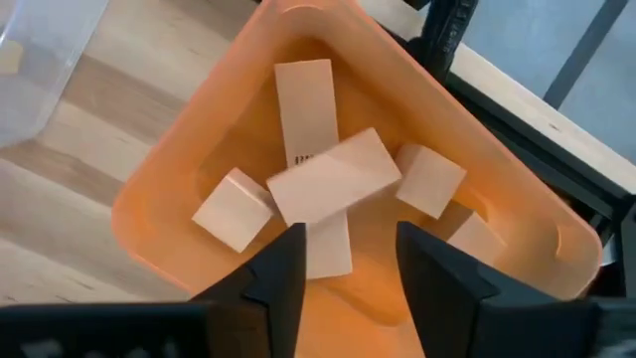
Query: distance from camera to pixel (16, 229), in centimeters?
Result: 18.3 centimeters.
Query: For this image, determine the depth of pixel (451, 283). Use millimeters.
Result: 68 millimeters.
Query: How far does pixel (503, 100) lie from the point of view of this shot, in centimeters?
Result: 19.1 centimeters.
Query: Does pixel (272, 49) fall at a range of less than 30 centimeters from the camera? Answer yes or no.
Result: Yes.
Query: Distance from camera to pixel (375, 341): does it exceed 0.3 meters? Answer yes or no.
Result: No.
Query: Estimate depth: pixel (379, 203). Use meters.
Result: 0.205 meters.
